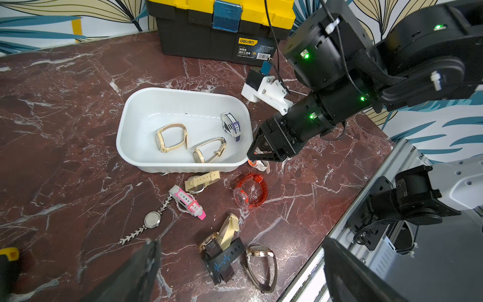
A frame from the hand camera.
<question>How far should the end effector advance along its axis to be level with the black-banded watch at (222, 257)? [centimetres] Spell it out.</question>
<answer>Ten centimetres</answer>
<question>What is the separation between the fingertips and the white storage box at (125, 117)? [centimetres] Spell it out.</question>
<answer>Thirty-three centimetres</answer>
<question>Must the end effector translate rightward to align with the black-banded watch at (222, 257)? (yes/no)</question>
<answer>No</answer>
